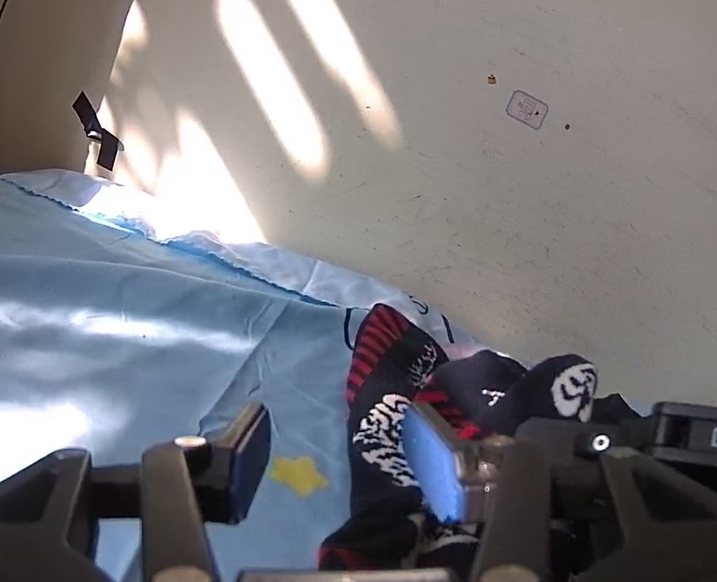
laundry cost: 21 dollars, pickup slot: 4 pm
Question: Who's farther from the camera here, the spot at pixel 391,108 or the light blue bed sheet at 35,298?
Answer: The spot at pixel 391,108

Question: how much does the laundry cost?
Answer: 21 dollars

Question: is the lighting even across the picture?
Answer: no, there are bright streaks of sunlight on the left side and it's dimmer elsewhere.

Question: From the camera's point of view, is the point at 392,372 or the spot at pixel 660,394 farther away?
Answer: The spot at pixel 660,394

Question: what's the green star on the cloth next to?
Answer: the star is yellow, not green; it's next to the dark knitted item.

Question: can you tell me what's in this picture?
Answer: a robot gripper is over a dark knitted item with red and white patterns, lying on a light blue cloth on a pale surface.

